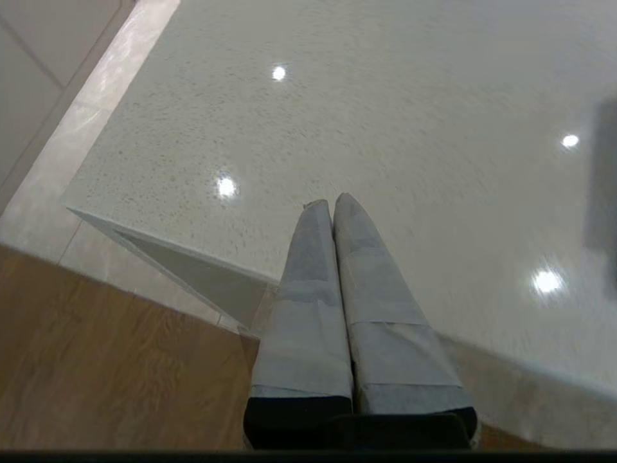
(1) How far into the scene is point 463,167, counting from the camera? Roughly is fine.
Solution: 0.4 metres
(2) i need the depth for point 577,324
Roughly is fine.
Solution: 0.4 metres
(3) How far away from the viewer does point 496,107 sit? Roughly is fine.
Solution: 0.5 metres
(4) How far off is point 173,427 from whoever took this picture? Roughly is fine.
Solution: 1.2 metres
